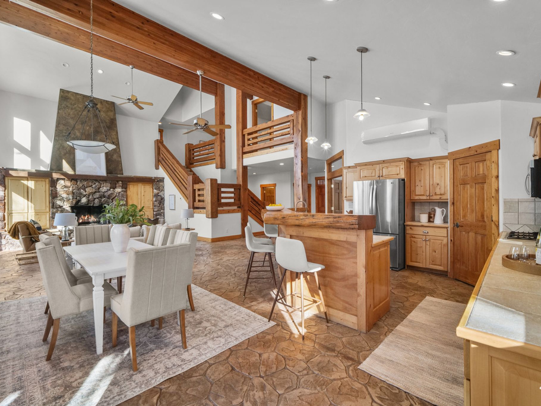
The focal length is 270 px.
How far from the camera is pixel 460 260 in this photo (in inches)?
168

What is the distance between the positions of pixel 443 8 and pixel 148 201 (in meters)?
9.70

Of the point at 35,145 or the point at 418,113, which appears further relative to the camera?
the point at 35,145

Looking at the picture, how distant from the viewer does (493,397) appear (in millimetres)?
962

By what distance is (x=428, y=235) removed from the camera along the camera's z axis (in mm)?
4754

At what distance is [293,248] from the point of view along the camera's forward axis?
258 centimetres

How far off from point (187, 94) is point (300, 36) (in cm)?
868

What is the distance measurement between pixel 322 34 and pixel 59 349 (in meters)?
4.08

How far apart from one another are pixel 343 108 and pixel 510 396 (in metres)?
6.16

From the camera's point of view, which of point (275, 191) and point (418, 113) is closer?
point (418, 113)

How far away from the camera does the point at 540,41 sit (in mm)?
2120

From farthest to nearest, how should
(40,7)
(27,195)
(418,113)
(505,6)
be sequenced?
(27,195)
(418,113)
(40,7)
(505,6)

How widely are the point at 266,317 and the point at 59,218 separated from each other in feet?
14.0

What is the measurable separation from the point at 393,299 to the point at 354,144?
3480 millimetres

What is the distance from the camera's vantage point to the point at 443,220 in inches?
193

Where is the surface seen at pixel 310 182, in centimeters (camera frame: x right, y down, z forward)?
(162, -86, 1119)

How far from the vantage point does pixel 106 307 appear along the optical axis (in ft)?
10.4

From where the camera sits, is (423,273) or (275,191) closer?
(423,273)

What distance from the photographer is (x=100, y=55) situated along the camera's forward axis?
604 centimetres

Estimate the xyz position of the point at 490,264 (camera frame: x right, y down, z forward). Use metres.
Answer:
(1.58, 0.44, 2.00)

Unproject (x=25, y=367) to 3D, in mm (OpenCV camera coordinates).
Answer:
(-1892, 1266, 2022)

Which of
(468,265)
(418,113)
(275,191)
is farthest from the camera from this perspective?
(275,191)

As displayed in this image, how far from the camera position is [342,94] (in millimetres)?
5473
